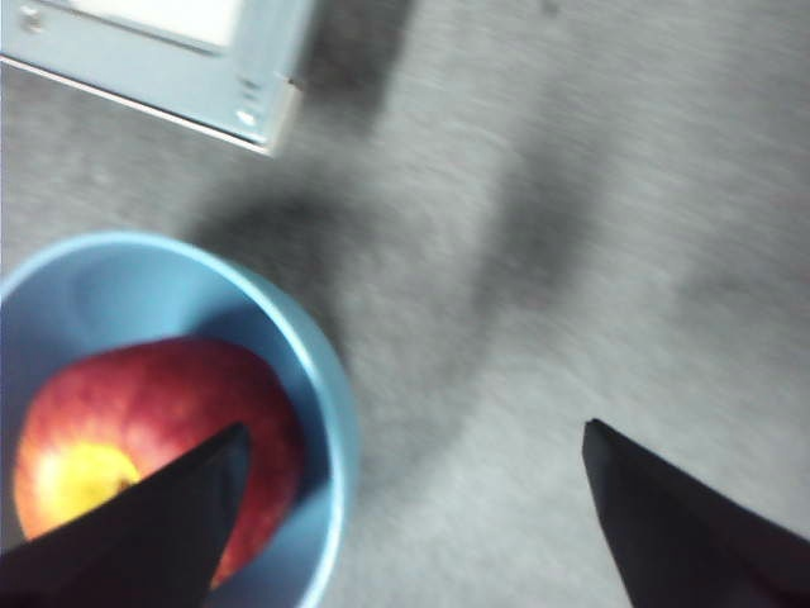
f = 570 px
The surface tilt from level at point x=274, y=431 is 88 degrees.
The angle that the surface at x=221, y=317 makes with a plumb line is 57 degrees.
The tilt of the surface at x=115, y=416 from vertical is 82 degrees.
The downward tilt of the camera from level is 75 degrees.
